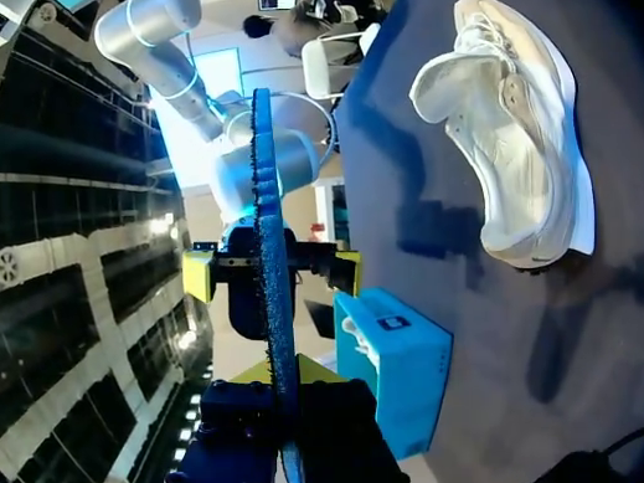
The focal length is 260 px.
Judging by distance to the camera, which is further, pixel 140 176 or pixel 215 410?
pixel 140 176

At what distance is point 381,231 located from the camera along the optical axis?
0.695m

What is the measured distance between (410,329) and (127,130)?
18.808 ft

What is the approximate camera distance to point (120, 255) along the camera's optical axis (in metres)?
3.692

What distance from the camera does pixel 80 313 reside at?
253.5 cm

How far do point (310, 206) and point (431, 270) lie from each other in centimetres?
197.6

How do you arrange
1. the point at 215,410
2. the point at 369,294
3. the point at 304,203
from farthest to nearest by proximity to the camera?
the point at 304,203 → the point at 369,294 → the point at 215,410

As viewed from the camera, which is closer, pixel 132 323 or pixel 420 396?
pixel 420 396

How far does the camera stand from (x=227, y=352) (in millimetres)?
2474

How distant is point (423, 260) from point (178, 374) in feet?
20.564

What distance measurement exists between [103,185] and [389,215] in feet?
15.677

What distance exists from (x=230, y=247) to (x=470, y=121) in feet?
0.819

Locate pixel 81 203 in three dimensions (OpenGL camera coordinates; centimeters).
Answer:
(-371.6, 68.0, -278.3)

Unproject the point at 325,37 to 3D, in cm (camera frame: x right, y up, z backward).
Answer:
(7.2, 133.4, -134.3)

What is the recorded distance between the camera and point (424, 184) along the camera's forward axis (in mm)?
452

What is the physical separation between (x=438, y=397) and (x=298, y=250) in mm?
407

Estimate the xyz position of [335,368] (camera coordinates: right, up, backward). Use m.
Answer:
(0.116, -0.900, -1.725)

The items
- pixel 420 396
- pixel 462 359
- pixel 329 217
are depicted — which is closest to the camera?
pixel 462 359

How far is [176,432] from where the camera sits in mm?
3696

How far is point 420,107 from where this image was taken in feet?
0.563

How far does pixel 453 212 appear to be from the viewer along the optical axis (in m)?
0.377

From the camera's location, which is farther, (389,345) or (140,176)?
(140,176)

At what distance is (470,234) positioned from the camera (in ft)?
1.114
